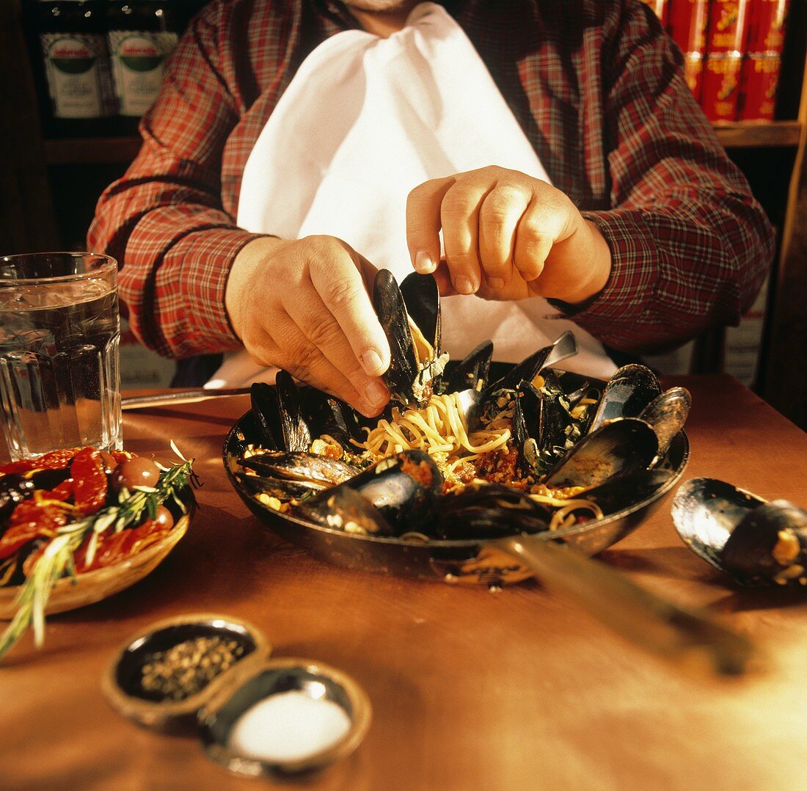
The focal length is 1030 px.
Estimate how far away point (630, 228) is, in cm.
78.2
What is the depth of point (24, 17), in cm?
94.7
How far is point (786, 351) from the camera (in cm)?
109.3
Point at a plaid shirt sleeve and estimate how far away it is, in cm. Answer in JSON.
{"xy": [177, 208], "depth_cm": 87.6}
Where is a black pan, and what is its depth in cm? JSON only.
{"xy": [526, 563], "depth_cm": 44.7}
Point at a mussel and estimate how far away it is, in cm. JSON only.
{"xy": [410, 335], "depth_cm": 60.5}
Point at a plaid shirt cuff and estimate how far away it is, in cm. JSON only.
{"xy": [623, 275], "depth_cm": 77.6}
